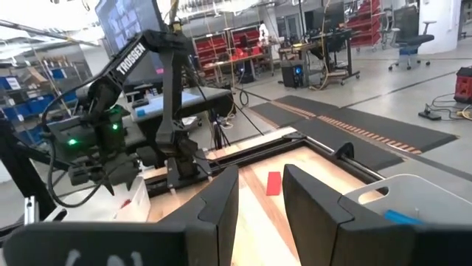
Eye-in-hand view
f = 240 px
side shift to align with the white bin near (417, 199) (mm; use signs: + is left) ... -281
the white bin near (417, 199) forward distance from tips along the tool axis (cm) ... 23.3
